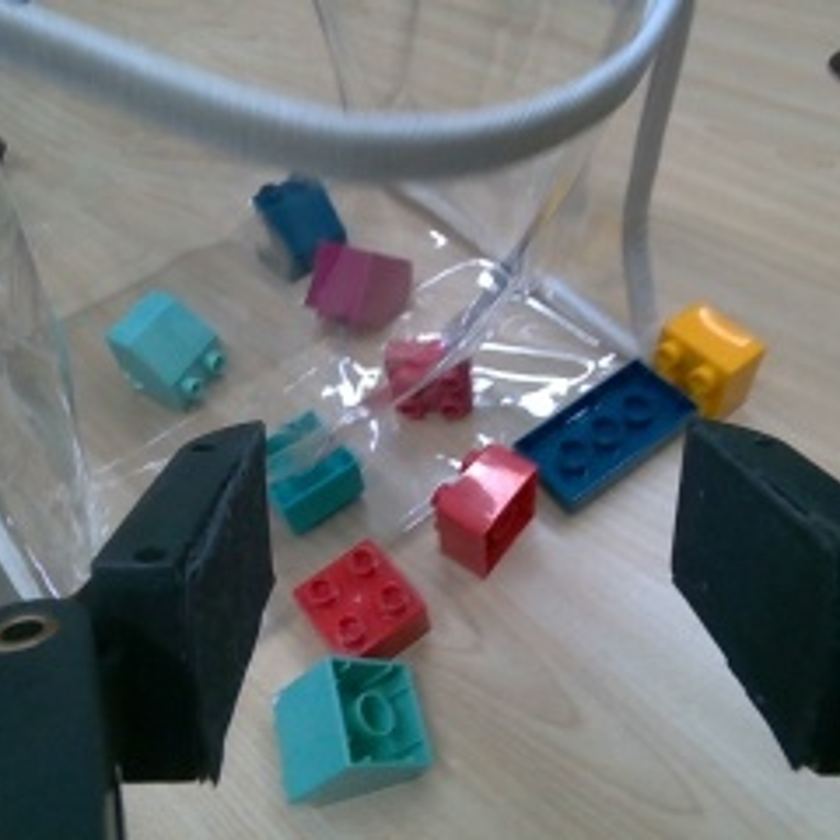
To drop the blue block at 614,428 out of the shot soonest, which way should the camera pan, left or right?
left
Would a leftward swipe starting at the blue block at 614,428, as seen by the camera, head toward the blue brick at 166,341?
yes
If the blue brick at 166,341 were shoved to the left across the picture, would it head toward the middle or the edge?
the edge
